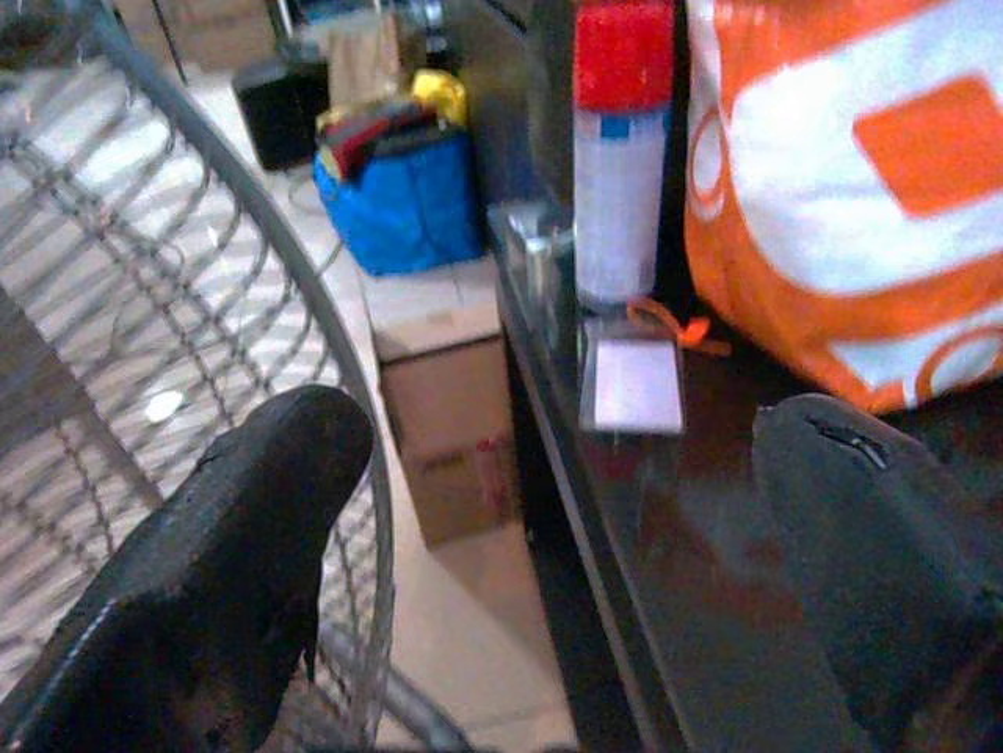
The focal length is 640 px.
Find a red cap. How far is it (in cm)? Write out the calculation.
Pixel: (621, 38)
Endpoints: (575, 55), (673, 55)
Size in pixels = 673 - 575 = 98 px
Real size ≈ 5.7 cm
Distance = focal length · real size / size in pixels = 640 · 5.7 / 98 = 37.2 cm
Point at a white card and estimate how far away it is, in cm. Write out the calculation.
Pixel: (635, 369)
Endpoints: (596, 385), (677, 385)
Size in pixels = 677 - 596 = 81 px
Real size ≈ 5.1 cm
Distance = focal length · real size / size in pixels = 640 · 5.1 / 81 = 40.3 cm
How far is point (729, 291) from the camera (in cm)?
39.0
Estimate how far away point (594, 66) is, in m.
0.375
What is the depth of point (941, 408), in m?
0.370
